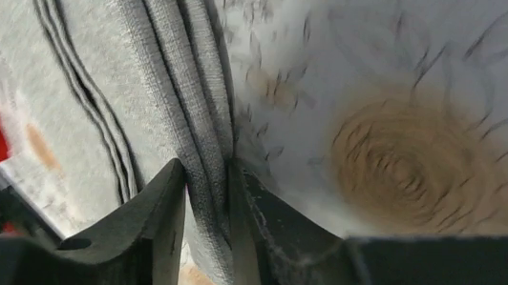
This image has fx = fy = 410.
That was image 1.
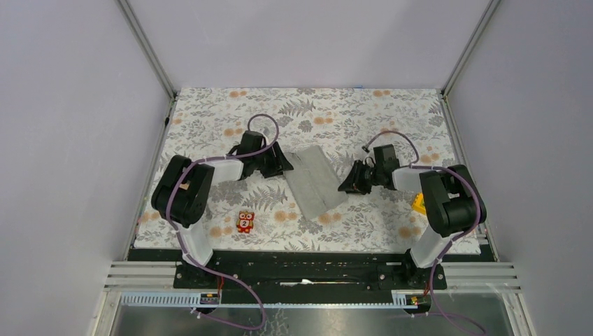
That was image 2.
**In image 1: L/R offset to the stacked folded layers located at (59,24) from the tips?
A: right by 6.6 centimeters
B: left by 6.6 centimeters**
B

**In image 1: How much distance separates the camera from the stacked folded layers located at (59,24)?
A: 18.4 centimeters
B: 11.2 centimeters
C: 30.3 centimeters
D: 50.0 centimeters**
A

